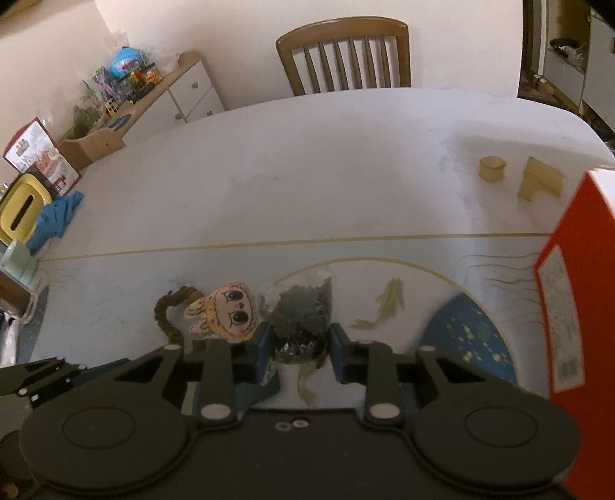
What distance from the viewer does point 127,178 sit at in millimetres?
449

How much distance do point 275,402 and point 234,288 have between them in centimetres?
9.4

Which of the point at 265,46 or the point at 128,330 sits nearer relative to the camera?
the point at 128,330

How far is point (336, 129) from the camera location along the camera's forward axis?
1.129 feet

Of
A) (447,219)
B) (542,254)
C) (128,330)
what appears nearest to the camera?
(542,254)

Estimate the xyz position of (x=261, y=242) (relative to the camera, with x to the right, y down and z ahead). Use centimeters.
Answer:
(-3.8, -1.9, 27.2)

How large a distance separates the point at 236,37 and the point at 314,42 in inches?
12.32

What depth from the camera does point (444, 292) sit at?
0.655 feet

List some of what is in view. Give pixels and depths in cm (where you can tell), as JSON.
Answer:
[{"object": "yellow box", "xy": [23, 212]}, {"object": "wooden chair", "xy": [343, 57], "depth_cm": 83.6}, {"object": "white table", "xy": [307, 162], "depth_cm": 32.1}, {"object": "scrunchie", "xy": [168, 312], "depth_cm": 25.5}, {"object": "red box", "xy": [577, 292]}]

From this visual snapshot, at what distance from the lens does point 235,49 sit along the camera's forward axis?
0.858m

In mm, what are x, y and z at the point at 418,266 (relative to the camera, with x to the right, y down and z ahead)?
(94, 3, 217)

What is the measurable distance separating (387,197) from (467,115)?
204 mm

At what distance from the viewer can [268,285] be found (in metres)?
0.244

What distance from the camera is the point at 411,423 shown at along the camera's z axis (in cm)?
5.3

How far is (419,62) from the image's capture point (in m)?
0.824

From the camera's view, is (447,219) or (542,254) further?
(447,219)

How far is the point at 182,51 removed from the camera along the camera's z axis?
85.4 centimetres

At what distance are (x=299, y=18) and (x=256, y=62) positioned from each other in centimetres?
25.2
